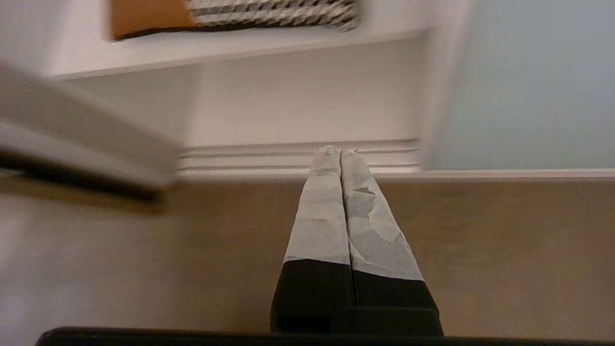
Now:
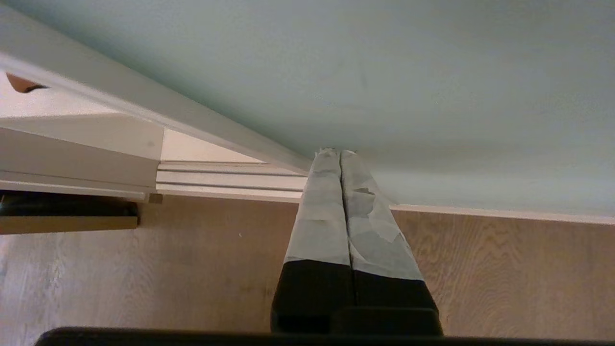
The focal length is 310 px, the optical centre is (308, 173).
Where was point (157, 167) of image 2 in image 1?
[184, 153]
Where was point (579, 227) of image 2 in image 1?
[581, 188]
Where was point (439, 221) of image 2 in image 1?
[457, 190]
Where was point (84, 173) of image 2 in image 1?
[128, 146]
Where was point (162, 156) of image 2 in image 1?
[192, 143]
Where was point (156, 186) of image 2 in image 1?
[183, 172]
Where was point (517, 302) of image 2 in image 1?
[535, 259]
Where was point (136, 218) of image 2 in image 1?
[159, 207]
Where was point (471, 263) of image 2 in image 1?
[490, 226]
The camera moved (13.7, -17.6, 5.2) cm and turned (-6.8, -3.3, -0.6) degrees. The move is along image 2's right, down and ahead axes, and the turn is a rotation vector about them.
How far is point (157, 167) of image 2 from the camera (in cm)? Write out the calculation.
In image 1: (184, 153)
Lens distortion: small
Corrected for the turn = (184, 153) rotated by (6.8, 3.3, 0.6) degrees = (203, 115)
Disparity in y = 115 - 167 = -52 px
Pixels from centre = 115 - 173 = -58 px
Depth = (focal length × move down - pixels from centre × move ahead) / disparity = (310 × (-17.6) - (-58) × 5.2) / (-52) = (-5456 - (-301.6)) / (-52) = -5154.4 / (-52) = 99.1 cm
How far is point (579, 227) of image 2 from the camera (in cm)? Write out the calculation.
In image 1: (581, 188)
Lens distortion: small
Corrected for the turn = (581, 188) rotated by (6.8, 3.3, 0.6) degrees = (615, 154)
Disparity in y = 154 - 227 = -73 px
Pixels from centre = 154 - 173 = -19 px
Depth = (focal length × move down - pixels from centre × move ahead) / disparity = (310 × (-17.6) - (-19) × 5.2) / (-73) = (-5456 - (-98.8)) / (-73) = -5357.2 / (-73) = 73.4 cm
